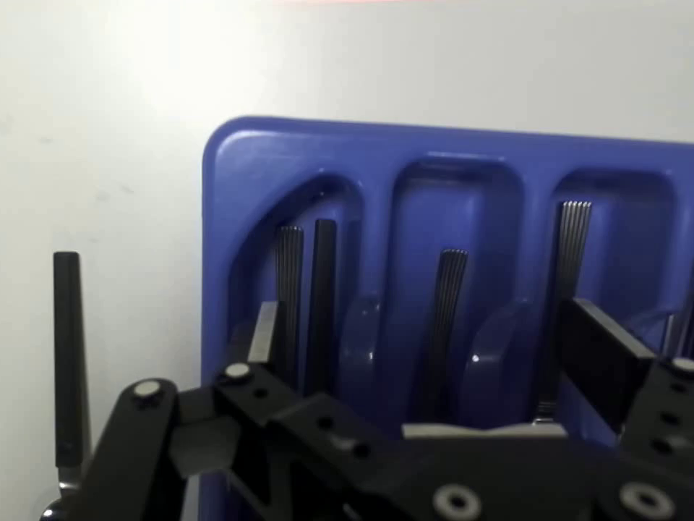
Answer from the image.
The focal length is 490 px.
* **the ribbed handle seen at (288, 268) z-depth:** 0.249m
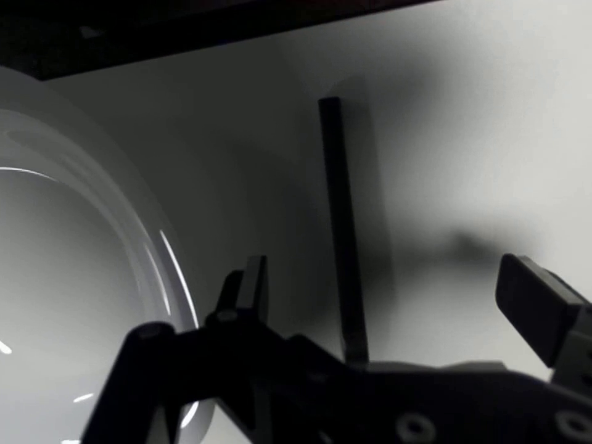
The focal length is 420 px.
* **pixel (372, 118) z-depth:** 0.182m
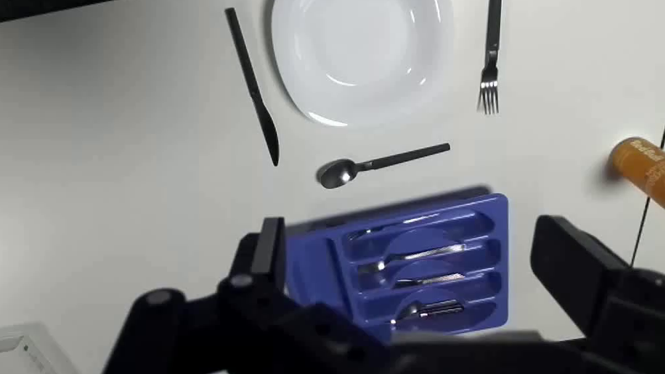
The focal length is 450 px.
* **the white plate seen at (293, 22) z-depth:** 0.539m
